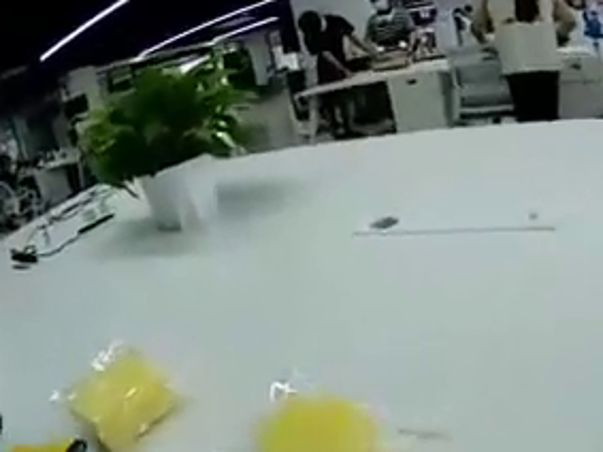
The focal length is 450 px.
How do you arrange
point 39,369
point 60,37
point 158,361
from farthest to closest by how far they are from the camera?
point 60,37 → point 39,369 → point 158,361

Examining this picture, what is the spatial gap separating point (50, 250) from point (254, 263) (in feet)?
2.46

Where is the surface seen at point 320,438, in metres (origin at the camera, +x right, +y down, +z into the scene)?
(0.010, 0.134, 0.261)

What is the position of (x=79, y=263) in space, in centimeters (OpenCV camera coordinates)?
(-49.3, 7.6, 90.6)

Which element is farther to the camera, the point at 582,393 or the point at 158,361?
the point at 158,361

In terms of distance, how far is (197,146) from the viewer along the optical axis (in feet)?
2.74

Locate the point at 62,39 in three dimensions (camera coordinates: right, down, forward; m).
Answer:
(-3.293, -2.529, 5.103)

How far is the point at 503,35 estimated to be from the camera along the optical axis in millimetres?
2280

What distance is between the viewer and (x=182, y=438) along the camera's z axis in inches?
13.71

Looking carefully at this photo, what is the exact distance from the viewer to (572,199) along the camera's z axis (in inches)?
21.67

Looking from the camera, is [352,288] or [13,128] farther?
[13,128]

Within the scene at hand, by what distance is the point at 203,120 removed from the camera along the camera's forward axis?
839mm

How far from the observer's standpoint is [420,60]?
152.97 inches

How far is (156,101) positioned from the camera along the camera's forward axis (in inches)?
31.20

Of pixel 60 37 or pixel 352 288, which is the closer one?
pixel 352 288

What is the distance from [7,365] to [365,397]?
1.811 ft

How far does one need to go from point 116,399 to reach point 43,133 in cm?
652.4

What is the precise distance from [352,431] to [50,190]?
6090 millimetres

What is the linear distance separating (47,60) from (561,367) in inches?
278.11

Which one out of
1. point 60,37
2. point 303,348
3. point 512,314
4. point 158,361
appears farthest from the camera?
point 60,37

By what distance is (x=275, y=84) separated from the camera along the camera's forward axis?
535.7 cm

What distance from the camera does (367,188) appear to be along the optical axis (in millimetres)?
811

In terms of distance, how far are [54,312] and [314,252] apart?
1.554 ft
